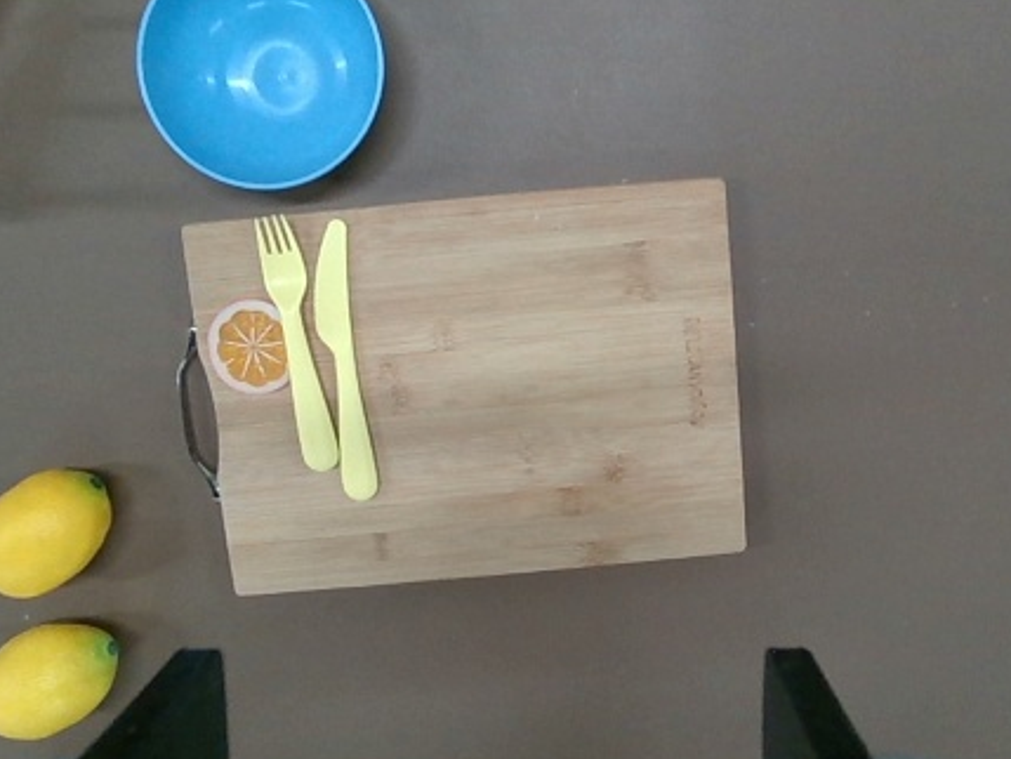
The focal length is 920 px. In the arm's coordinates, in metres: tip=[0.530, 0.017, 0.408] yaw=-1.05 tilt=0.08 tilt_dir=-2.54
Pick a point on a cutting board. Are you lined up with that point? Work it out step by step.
Cutting board: pixel (543, 335)
Going straight down, the gripper lands at: (533, 313)
Error right in the picture ≈ 0.006 m
Error up in the picture ≈ -0.014 m
Picture right, in the arm's axes = (cos(yaw), sin(yaw)) = (cos(-1.05), sin(-1.05)) = (0.498, -0.867)
Picture up, in the arm's axes = (-sin(yaw), cos(yaw)) = (0.867, 0.498)
Move = error right × picture right + error up × picture up = 0.006 × (0.498, -0.867) + (-0.014) × (0.867, 0.498) = (-0.009, -0.012) m
Goal = tip + move = (0.530, 0.017) + (-0.009, -0.012) = (0.521, 0.005) m
Length of the move = √((-0.009)² + (-0.012)²) = 0.015 m
Lined up (within 0.02 m)? 0.015 < 0.02, so yes
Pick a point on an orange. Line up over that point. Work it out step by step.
Orange: pixel (246, 335)
Going straight down, the gripper lands at: (533, 313)
Error right in the picture ≈ -0.174 m
Error up in the picture ≈ -0.008 m
Picture right, in the arm's axes = (cos(yaw), sin(yaw)) = (cos(-1.05), sin(-1.05)) = (0.498, -0.867)
Picture up, in the arm's axes = (-sin(yaw), cos(yaw)) = (0.867, 0.498)
Move = error right × picture right + error up × picture up = -0.174 × (0.498, -0.867) + (-0.008) × (0.867, 0.498) = (-0.094, 0.147) m
Goal = tip + move = (0.530, 0.017) + (-0.094, 0.147) = (0.436, 0.164) m
Length of the move = √((-0.094)² + 0.147²) = 0.174 m
Lined up to begin with (within 0.02 m)? 0.174 ≥ 0.02, so no
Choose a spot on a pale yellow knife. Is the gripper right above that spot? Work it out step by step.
Pale yellow knife: pixel (335, 319)
Going straight down, the gripper lands at: (533, 313)
Error right in the picture ≈ -0.120 m
Error up in the picture ≈ 0.001 m
Picture right, in the arm's axes = (cos(yaw), sin(yaw)) = (cos(-1.05), sin(-1.05)) = (0.498, -0.867)
Picture up, in the arm's axes = (-sin(yaw), cos(yaw)) = (0.867, 0.498)
Move = error right × picture right + error up × picture up = -0.120 × (0.498, -0.867) + 0.001 × (0.867, 0.498) = (-0.059, 0.105) m
Goal = tip + move = (0.530, 0.017) + (-0.059, 0.105) = (0.471, 0.122) m
Length of the move = √((-0.059)² + 0.105²) = 0.120 m
Lined up (within 0.02 m)? 0.120 ≥ 0.02, so no
